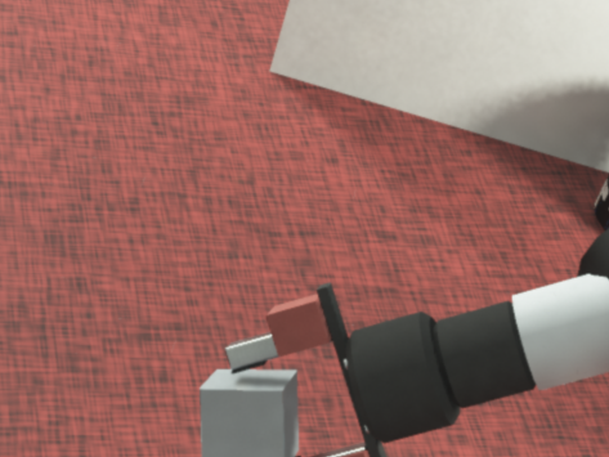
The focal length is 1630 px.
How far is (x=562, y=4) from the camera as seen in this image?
1.25 meters

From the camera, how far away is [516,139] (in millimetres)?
1331

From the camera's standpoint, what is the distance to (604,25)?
4.106ft

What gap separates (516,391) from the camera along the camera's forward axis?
2.592ft

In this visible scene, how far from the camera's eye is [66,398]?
1016mm

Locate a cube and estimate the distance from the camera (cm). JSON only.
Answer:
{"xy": [249, 420], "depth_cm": 80.4}

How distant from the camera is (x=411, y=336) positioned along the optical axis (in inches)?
30.97

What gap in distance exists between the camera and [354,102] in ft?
4.34

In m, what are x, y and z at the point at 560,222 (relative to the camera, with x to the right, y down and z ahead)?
(0.200, -0.005, 1.272)

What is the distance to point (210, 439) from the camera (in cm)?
80.9

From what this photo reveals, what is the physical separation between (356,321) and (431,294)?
2.80 inches

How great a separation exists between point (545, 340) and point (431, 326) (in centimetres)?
6.0

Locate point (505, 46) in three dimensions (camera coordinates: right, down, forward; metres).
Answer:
(0.157, -0.142, 1.278)
